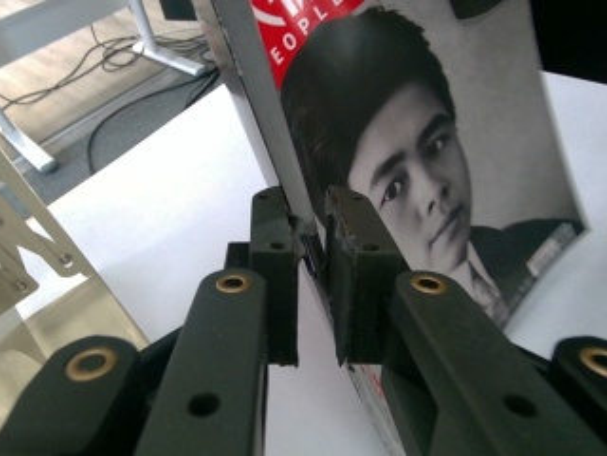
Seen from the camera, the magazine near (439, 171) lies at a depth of 21 centimetres.
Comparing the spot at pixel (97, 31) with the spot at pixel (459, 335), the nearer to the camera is the spot at pixel (459, 335).
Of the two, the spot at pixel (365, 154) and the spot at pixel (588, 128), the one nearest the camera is the spot at pixel (365, 154).
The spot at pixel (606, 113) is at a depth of 42 centimetres.
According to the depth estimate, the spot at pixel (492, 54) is 21 centimetres from the camera.
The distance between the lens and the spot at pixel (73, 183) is 147 centimetres.
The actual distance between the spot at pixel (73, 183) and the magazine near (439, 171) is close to 156 centimetres.
